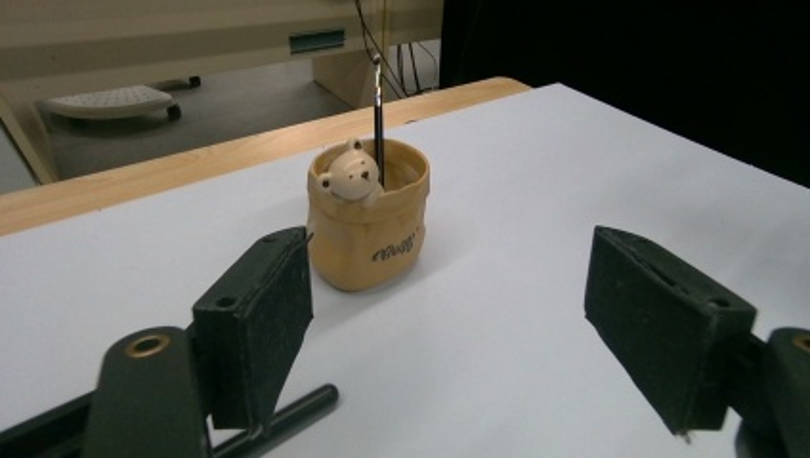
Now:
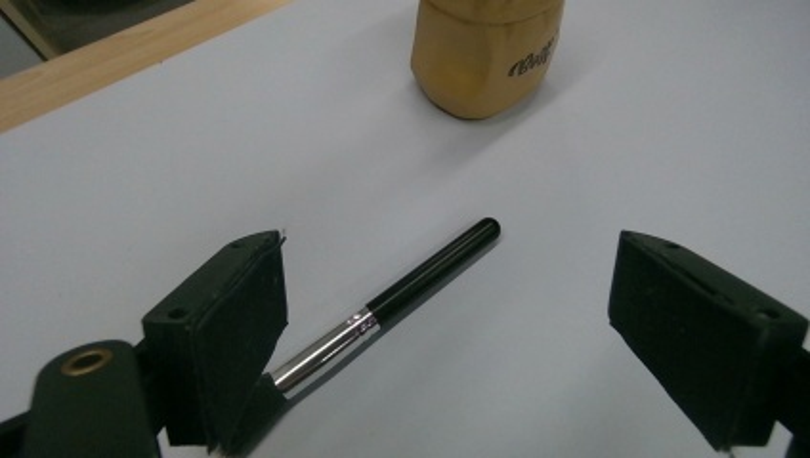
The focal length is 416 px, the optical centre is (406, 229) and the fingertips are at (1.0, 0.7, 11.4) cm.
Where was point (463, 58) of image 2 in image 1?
[334, 244]
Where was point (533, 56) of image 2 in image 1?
[394, 247]
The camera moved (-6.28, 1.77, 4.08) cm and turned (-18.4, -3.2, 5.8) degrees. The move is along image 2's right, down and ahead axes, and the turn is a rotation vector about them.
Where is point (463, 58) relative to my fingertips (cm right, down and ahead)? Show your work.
Same point in image 1: (334, 244)
Lens distortion: small
With the camera's turn undone = (334, 244) rotated by (18.4, 3.2, -5.8) degrees = (351, 114)
Shift in x = 351 − 463 = -112 px
Pixels from centre = 351 − 406 = -55 px
Depth = (focal length × move right − pixels from centre × move ahead) / shift = (416 × (-6.28) − (-55) × 4.08) / (-112) = (-2612.48 − (-224.4)) / (-112) = -2388.08 / (-112) = 21.3 cm
Right of the camera = (x − centre x) × depth / focal length = (463 − 406) × 21.3 / 416 = 2.9 cm
Down from the camera = (y − centre y) × depth / focal length = (58 − 229) × 21.3 / 416 = -8.8 cm
Offset = (right, down, depth) − fingertips = (2.9, -8.8, 21.3) − (1.0, 0.7, 11.4) = (1.9, -9.5, 9.9) cm
Is that point where the fingertips would close? no
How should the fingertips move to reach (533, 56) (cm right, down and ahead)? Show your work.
Same point in image 1: (394, 247)
Lens distortion: small
With the camera's turn undone = (394, 247) rotated by (18.4, 3.2, -5.8) degrees = (412, 111)
Shift in x = 412 − 533 = -121 px
Pixels from centre = 412 − 406 = 6 px
Depth = (focal length × move right − pixels from centre × move ahead) / shift = (416 × (-6.28) − 6 × 4.08) / (-121) = (-2612.48 − 24.48) / (-121) = -2636.96 / (-121) = 21.8 cm
Right of the camera = (x − centre x) × depth / focal length = (533 − 406) × 21.8 / 416 = 6.7 cm
Down from the camera = (y − centre y) × depth / focal length = (56 − 229) × 21.8 / 416 = -9.1 cm
Offset = (right, down, depth) − fingertips = (6.7, -9.1, 21.8) − (1.0, 0.7, 11.4) = (5.7, -9.8, 10.4) cm
Is that point where the fingertips would close? no
